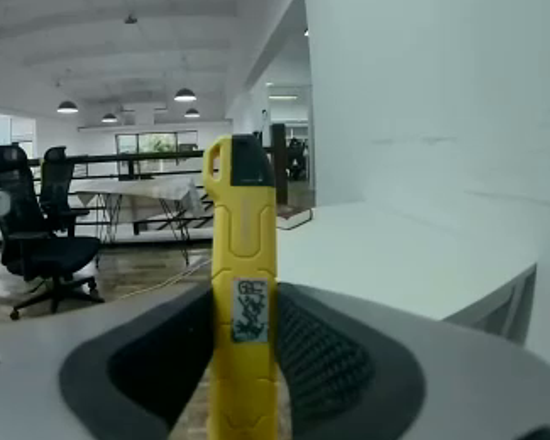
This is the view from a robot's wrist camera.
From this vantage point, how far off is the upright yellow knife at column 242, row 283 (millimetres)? It's roughly 111 millimetres from the lens.
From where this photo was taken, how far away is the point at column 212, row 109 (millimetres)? Estimated at 5553 millimetres.
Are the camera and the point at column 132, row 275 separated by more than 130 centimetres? Yes.
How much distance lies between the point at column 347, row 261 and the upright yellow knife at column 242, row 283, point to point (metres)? Straight line: 0.59 metres.
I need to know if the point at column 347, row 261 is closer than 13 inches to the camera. No.
